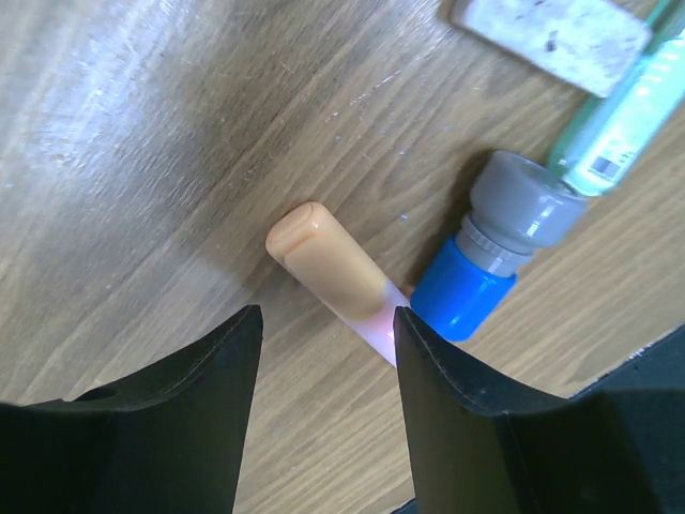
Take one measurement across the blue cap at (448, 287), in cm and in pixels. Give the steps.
Actual size ≈ 2.6 cm
Edge pixels: (426, 273), (489, 313)
Size in pixels = √((489 − 426)² + (313 − 273)²) = 75 px
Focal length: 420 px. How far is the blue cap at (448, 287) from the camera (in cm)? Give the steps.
Depth = focal length × actual size / size in pixels = 420 × 2.6 / 75 = 14.6 cm
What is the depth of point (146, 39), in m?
0.105
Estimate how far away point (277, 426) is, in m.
0.207
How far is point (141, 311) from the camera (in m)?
0.152
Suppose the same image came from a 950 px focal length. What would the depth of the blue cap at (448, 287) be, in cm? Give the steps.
Depth = focal length × actual size / size in pixels = 950 × 2.6 / 75 = 32.9 cm
